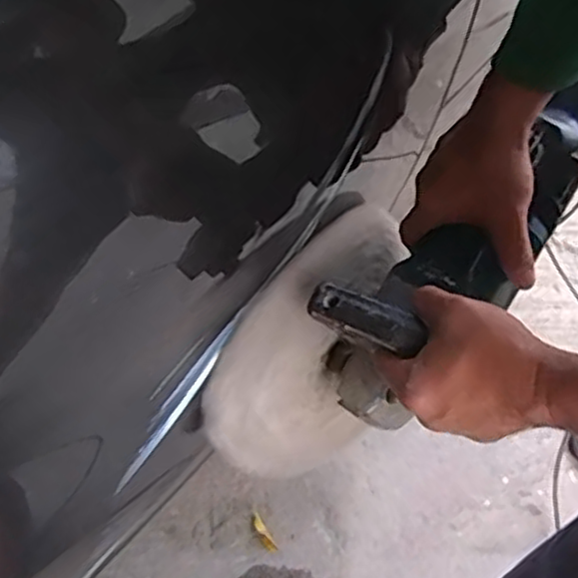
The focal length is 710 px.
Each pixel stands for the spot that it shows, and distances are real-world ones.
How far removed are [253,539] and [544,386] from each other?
67.2 centimetres

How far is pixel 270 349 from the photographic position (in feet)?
1.864

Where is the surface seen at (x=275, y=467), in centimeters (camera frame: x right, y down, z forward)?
(-1.3, 16.3, 64.7)

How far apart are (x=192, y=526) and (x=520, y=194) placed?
2.290ft

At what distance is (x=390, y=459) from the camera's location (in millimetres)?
1085

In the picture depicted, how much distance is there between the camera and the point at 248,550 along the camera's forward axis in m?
0.981

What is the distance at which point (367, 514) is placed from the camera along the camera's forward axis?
102.3 centimetres

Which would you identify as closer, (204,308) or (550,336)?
(204,308)

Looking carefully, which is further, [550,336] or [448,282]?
[550,336]

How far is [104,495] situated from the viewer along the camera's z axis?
0.515m

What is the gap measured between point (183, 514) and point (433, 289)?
0.677 meters

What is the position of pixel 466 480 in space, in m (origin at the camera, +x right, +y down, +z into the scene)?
(0.268, 0.290, 1.084)

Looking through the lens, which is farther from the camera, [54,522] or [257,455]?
[257,455]

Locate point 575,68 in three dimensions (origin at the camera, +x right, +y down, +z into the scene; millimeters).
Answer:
(188, -145, 482)

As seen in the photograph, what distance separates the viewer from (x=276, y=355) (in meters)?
0.574

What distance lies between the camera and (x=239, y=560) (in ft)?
3.204

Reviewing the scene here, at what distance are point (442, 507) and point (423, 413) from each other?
0.658 metres

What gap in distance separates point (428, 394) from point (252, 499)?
62.9 centimetres

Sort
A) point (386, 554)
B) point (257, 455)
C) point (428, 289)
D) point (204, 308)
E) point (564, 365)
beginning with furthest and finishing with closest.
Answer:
1. point (386, 554)
2. point (257, 455)
3. point (204, 308)
4. point (428, 289)
5. point (564, 365)

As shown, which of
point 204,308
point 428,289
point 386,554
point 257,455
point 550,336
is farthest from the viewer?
point 550,336

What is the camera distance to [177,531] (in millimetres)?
998

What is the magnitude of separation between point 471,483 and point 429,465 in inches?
2.61

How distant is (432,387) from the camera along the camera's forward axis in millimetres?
447
